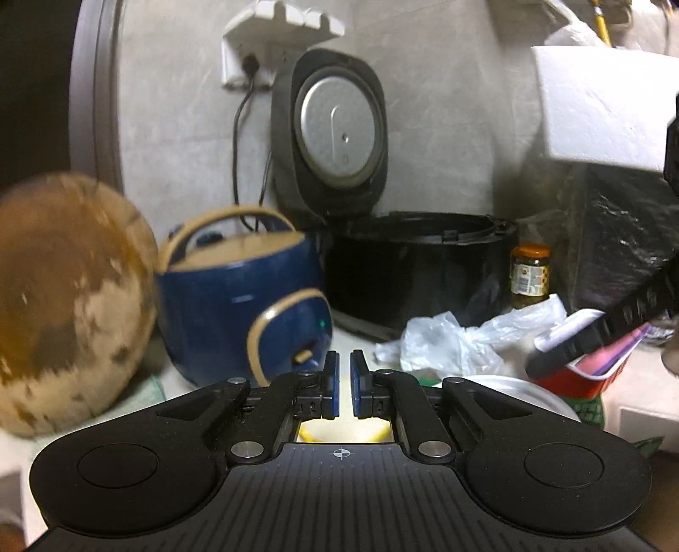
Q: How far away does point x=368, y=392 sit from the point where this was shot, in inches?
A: 4.2 inches.
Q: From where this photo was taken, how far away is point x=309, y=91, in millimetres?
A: 464 millimetres.
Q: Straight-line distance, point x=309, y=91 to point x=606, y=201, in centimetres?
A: 49.6 centimetres.
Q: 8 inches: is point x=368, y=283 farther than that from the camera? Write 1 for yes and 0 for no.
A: 1
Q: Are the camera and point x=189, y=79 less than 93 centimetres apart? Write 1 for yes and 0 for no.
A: 1
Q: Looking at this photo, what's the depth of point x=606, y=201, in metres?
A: 0.327 metres.
